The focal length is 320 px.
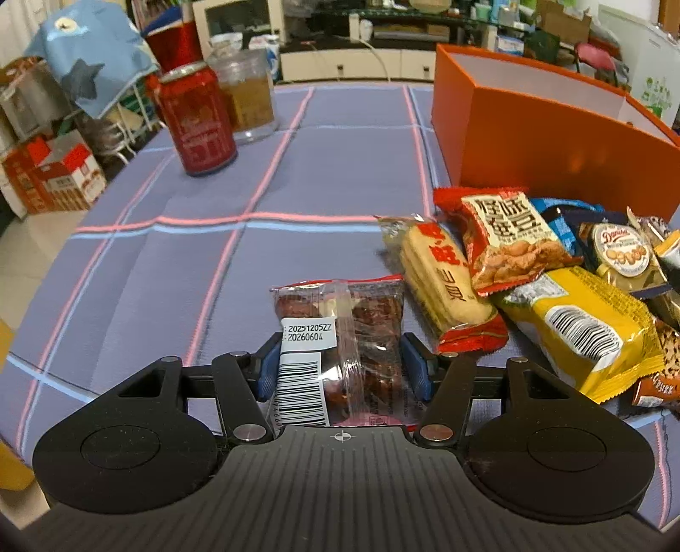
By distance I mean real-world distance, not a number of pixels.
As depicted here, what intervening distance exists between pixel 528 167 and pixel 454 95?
8.6 cm

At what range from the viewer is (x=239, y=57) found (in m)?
0.295

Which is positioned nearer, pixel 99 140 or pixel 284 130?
pixel 284 130

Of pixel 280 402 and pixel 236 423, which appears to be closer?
pixel 236 423

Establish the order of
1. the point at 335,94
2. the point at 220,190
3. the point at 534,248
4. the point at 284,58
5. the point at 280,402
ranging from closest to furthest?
the point at 280,402 < the point at 534,248 < the point at 220,190 < the point at 335,94 < the point at 284,58

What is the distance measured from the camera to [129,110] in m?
0.911

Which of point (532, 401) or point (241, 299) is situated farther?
point (241, 299)

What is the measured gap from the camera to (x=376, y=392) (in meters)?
0.118

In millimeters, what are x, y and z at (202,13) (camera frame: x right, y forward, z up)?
(-752, 1124, 1320)

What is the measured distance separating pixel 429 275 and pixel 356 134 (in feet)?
0.753

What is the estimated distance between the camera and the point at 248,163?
12.35 inches

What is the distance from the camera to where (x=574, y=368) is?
0.111 meters

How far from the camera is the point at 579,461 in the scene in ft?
0.136

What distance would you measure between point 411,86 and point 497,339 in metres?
0.442

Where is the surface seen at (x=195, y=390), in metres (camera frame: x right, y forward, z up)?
(-0.048, 0.086, -0.039)

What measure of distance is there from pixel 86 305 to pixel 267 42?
1.569 metres

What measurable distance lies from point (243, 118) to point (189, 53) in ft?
4.932

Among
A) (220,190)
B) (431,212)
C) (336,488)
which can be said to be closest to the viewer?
(336,488)

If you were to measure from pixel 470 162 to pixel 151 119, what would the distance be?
1341mm

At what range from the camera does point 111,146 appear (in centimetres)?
93.8

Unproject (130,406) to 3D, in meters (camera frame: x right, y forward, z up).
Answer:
(-0.053, 0.058, -0.034)

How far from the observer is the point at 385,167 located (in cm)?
29.1

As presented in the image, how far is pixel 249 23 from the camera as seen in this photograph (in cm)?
123.3
